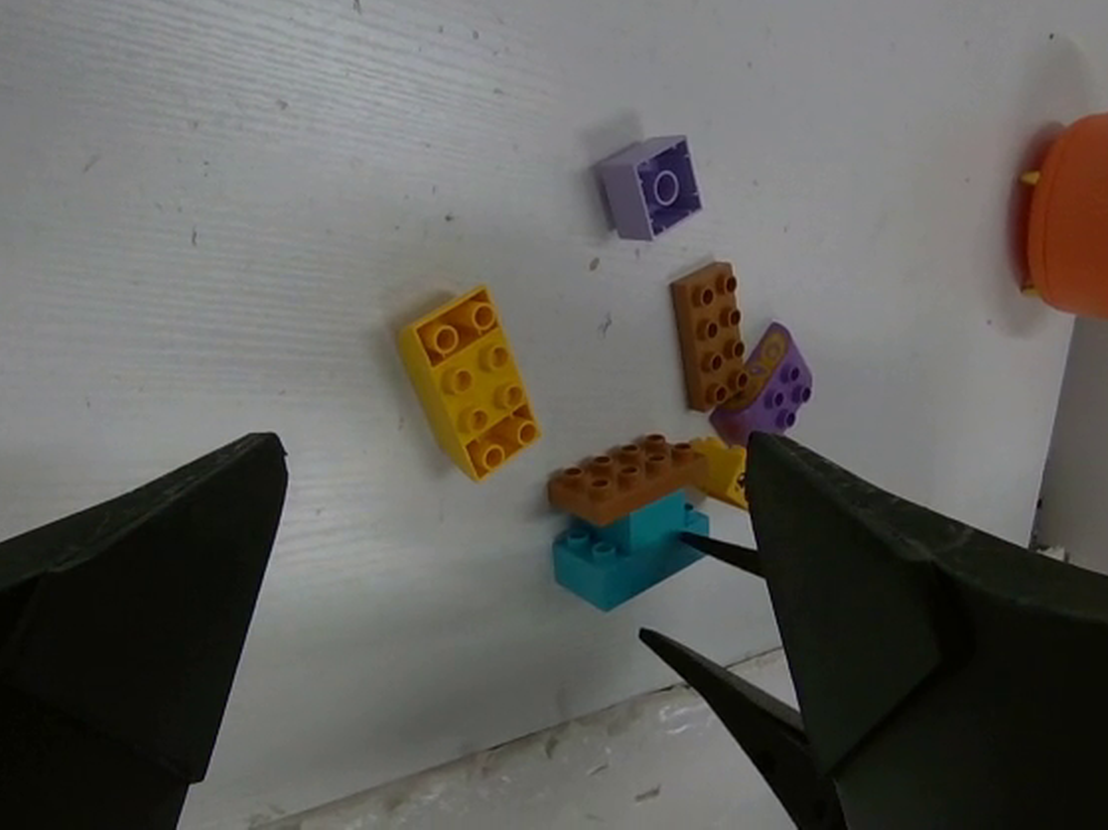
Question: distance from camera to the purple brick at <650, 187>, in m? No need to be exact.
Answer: 0.30 m

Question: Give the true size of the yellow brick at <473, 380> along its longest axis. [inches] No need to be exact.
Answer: 2 in

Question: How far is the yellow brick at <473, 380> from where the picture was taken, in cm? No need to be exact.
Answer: 26 cm

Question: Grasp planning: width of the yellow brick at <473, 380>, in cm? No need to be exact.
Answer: 4 cm

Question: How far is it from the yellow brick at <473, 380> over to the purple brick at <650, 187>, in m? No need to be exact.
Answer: 0.10 m

